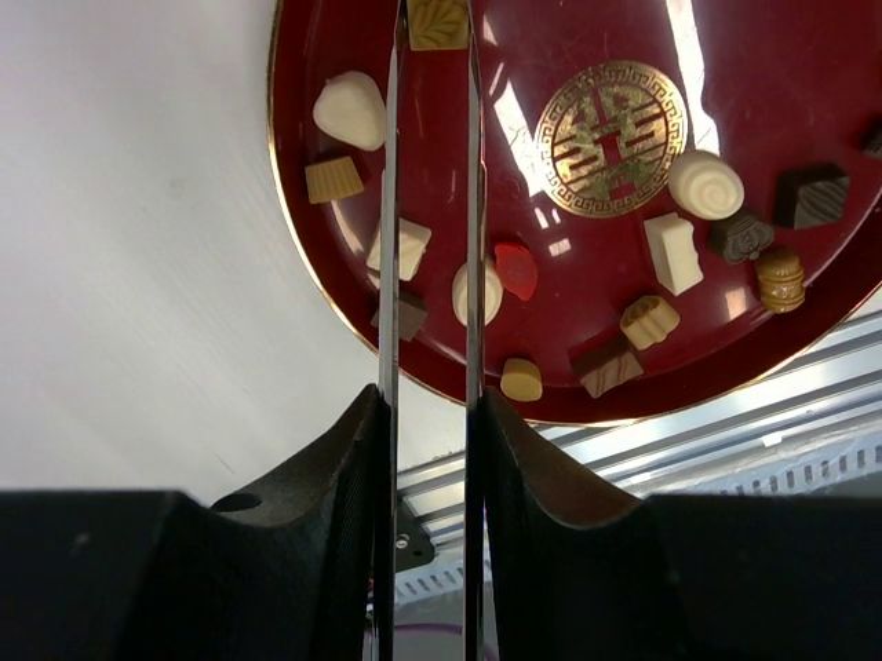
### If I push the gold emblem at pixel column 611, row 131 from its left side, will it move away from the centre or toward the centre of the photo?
Away from the centre.

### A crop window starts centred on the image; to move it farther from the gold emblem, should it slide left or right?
Left.

